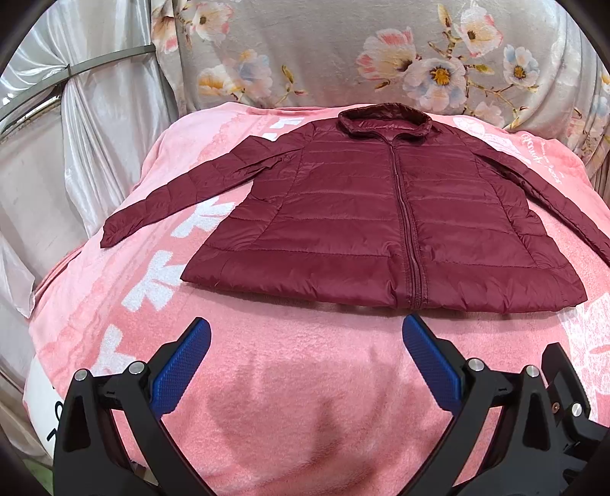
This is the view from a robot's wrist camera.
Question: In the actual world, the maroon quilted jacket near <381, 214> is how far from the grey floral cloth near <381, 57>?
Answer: Approx. 54 centimetres

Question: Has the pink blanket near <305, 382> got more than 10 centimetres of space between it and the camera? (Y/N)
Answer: Y

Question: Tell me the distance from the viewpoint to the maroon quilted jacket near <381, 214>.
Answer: Approx. 29 centimetres

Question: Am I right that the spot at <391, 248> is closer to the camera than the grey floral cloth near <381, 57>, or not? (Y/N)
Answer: Y

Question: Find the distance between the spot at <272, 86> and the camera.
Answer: Approx. 65 centimetres

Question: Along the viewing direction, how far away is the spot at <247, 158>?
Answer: Approx. 50 centimetres

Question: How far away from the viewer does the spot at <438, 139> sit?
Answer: Approx. 44 centimetres

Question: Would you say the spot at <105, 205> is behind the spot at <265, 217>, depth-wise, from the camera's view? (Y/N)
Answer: Y

